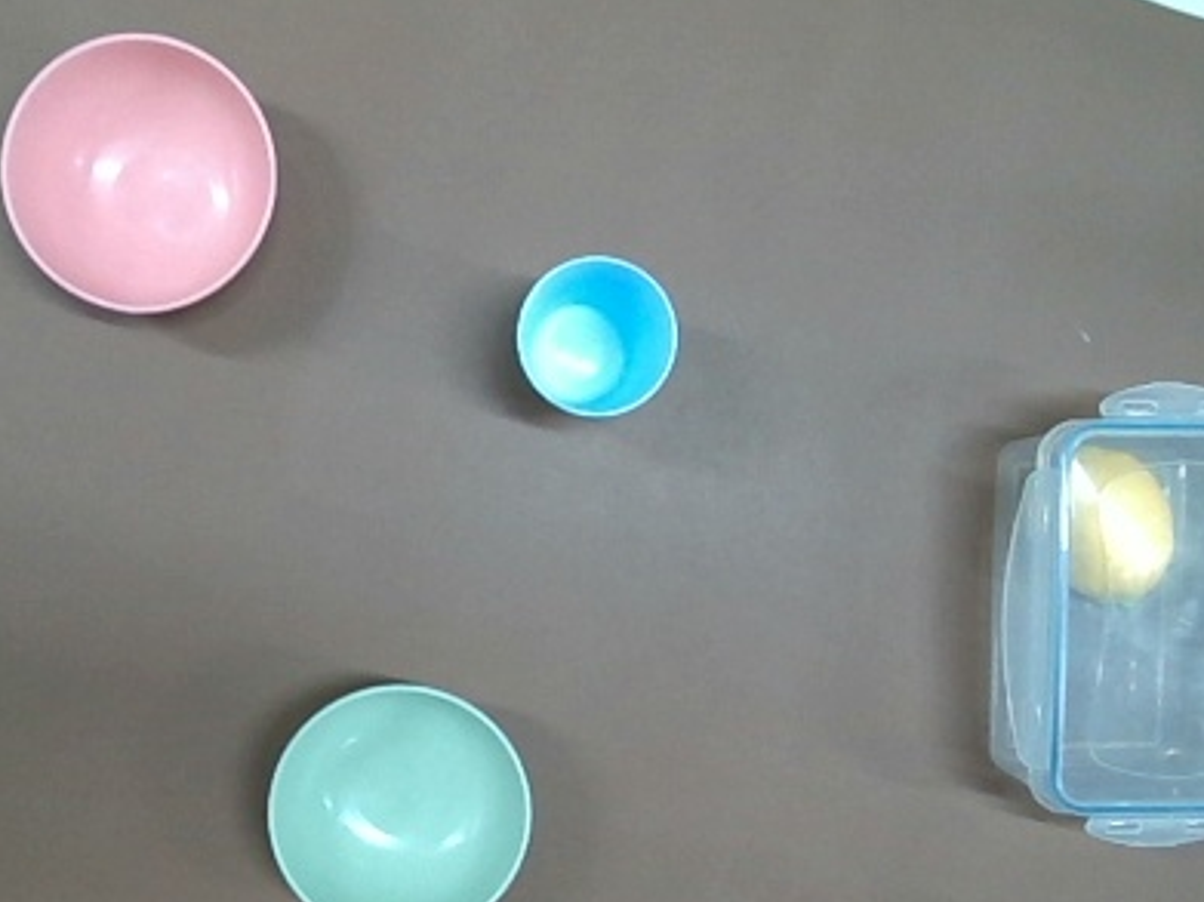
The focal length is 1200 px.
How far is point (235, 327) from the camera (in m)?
0.639
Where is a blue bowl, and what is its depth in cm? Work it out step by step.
Pixel: (595, 324)
Endpoints: (597, 257), (597, 417)
Apparent size = 417 - 257 = 160 px
Physical size ~ 8.1 cm
Distance = focal length * physical size / apparent size = 1200 * 8.1 / 160 = 60.8 cm
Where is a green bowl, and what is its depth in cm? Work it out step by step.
Pixel: (398, 792)
Endpoints: (269, 812), (531, 812)
Apparent size = 531 - 269 = 262 px
Physical size ~ 13.9 cm
Distance = focal length * physical size / apparent size = 1200 * 13.9 / 262 = 63.7 cm
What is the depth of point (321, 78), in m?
0.632
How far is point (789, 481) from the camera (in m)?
0.656
